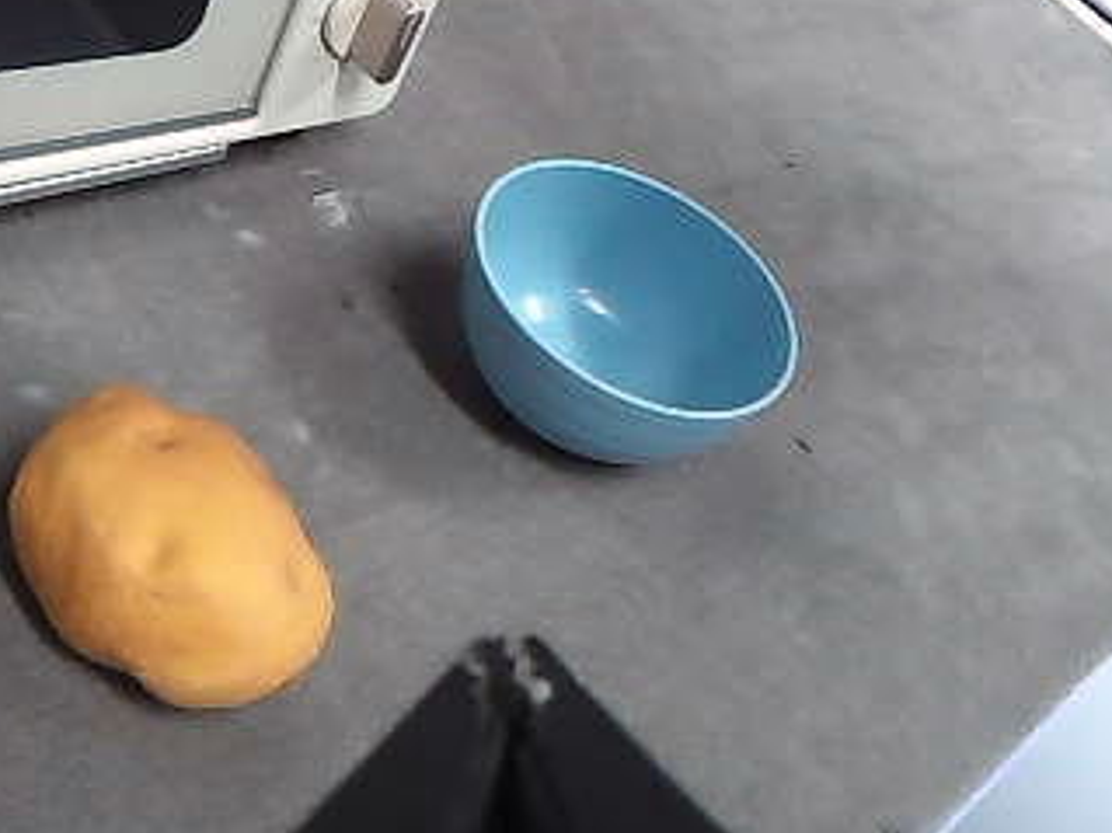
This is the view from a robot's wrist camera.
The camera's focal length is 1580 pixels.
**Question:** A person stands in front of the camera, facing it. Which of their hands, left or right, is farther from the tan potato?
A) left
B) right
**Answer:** A)

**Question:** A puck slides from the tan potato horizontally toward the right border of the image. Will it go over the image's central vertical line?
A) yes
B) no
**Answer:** A)

